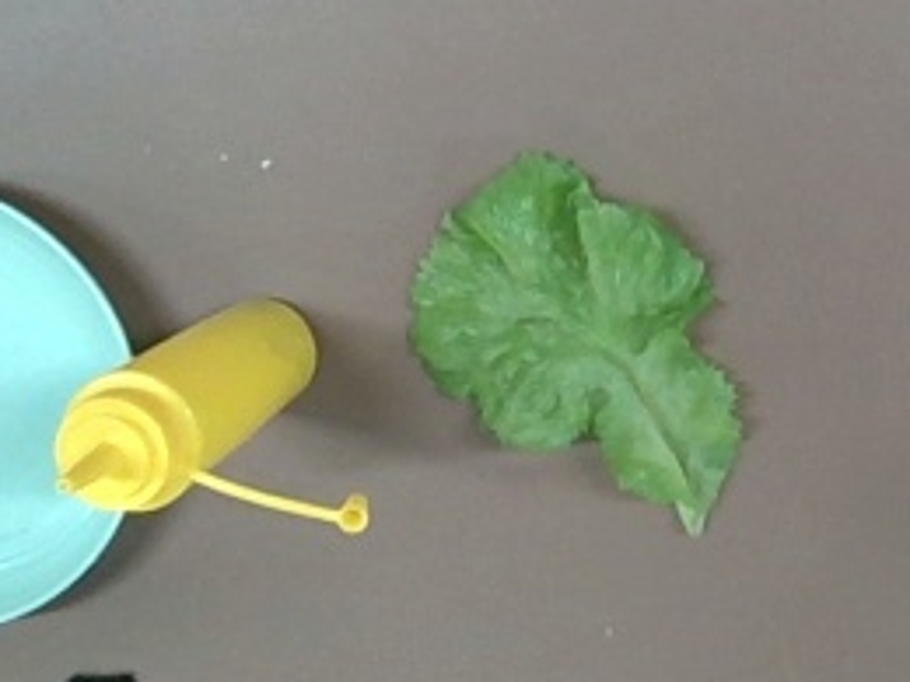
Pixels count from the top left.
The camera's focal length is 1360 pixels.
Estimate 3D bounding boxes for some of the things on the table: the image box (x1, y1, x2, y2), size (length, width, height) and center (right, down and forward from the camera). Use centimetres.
green lettuce leaf: [413, 154, 742, 535]; [15.0, 10.9, 2.6]; [5.7, -0.4, 55.4] cm

